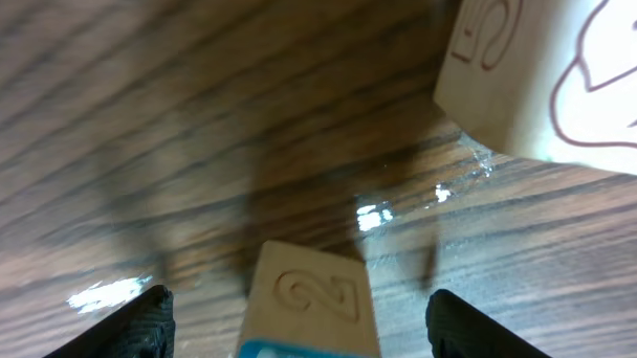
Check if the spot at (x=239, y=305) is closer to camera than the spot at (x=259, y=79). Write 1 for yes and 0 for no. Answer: 0
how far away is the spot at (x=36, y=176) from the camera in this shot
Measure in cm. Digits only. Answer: 8.7
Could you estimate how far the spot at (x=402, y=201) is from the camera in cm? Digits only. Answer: 8.8
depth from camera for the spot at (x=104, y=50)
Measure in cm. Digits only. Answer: 7.2
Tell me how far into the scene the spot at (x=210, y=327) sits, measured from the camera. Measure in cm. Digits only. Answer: 11.4
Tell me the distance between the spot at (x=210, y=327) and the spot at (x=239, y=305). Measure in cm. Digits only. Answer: 1.6
